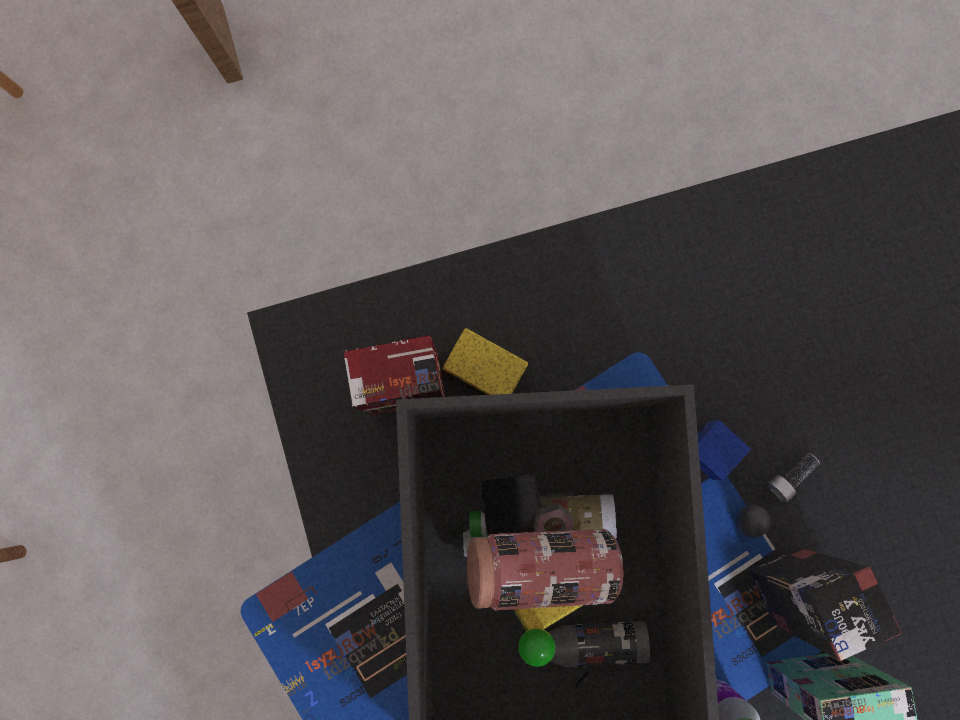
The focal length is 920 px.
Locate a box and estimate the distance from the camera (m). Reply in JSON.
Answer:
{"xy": [839, 689], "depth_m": 0.958}

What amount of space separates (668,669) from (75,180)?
1.668 meters

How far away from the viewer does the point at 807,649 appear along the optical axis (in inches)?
43.65

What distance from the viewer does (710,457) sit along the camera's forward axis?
1.083m

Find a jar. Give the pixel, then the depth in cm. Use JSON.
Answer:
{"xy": [544, 569], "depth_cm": 90.7}

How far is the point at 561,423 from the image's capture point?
3.723 feet

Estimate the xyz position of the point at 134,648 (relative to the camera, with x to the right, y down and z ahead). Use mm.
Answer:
(-729, 609, 1935)

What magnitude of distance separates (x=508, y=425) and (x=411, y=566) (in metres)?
0.281

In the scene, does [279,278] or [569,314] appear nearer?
[569,314]

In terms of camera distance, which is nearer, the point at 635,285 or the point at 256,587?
the point at 635,285

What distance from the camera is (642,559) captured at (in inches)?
43.98

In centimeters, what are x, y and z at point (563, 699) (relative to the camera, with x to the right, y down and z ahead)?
(10.0, 40.7, 109.9)

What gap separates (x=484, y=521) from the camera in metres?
1.049

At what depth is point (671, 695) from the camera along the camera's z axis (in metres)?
1.065

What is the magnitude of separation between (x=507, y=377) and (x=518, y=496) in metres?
0.163

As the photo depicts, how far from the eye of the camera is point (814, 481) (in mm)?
1131

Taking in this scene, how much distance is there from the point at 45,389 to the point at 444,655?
51.16 inches

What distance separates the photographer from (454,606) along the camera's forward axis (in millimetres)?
1111

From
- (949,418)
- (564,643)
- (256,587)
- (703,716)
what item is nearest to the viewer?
(703,716)
